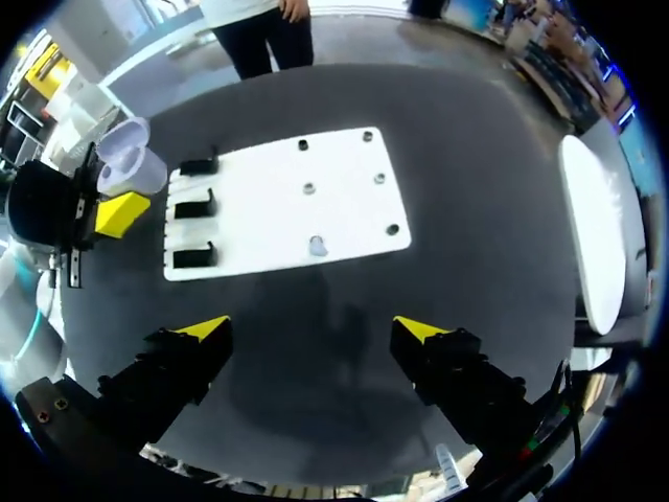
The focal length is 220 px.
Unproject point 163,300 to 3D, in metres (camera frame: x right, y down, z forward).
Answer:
(-0.206, 0.073, 0.229)

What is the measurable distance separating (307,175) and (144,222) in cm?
25.3

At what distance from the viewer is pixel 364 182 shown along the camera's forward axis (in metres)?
0.234

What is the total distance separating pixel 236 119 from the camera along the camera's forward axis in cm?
27.6

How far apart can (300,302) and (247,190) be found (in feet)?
0.459

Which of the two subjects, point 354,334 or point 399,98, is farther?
point 399,98

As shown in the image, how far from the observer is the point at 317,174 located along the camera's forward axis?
240mm

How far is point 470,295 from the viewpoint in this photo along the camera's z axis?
0.673ft

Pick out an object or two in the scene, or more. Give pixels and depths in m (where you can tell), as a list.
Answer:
- earbud case (131,162)
- white board (272,209): 0.236 m

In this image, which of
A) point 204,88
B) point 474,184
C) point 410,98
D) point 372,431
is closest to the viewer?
point 372,431

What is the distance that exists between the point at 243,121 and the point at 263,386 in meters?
0.348

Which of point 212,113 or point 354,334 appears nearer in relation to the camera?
point 354,334

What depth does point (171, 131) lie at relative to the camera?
0.939 ft

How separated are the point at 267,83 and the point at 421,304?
1.295ft

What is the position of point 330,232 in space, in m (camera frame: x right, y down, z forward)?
(0.009, -0.012, 0.226)

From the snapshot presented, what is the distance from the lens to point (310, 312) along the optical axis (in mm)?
217

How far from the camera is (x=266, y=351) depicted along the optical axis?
21.2 centimetres

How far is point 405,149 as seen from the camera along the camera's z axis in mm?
247
